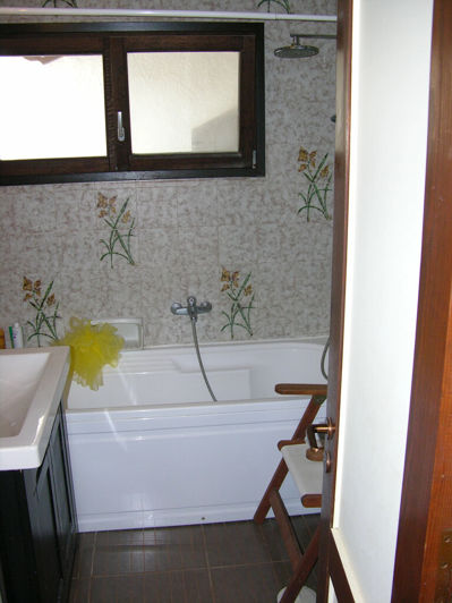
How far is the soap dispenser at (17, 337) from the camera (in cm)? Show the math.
Edge pixels: (16, 322), (18, 348)
True span ≈ 12.7 cm
Span in the image = sqrt((18 - 16)^2 + (348 - 322)^2) = 26 px
Focal length ≈ 610 px
Distance from the camera = focal length * true span / span in the image = 610 * 12.7 / 26 = 298.0 cm
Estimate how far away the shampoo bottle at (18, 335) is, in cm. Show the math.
Edge pixels: (16, 322), (18, 348)
True span ≈ 12.8 cm
Span in the image = sqrt((18 - 16)^2 + (348 - 322)^2) = 26 px
Distance from the camera = focal length * true span / span in the image = 610 * 12.8 / 26 = 300.3 cm
